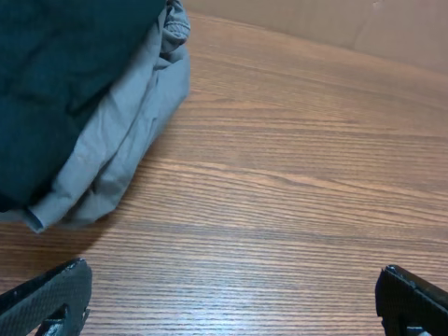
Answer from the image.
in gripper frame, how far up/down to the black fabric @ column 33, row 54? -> 5.8 cm up
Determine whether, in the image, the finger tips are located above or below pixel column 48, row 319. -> above
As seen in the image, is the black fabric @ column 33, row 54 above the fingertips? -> yes
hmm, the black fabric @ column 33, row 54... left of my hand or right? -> left
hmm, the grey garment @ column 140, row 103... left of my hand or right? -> left
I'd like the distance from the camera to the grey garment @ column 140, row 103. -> 20.1 cm
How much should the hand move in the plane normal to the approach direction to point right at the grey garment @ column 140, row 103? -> 6.3 cm left, 2.3 cm up
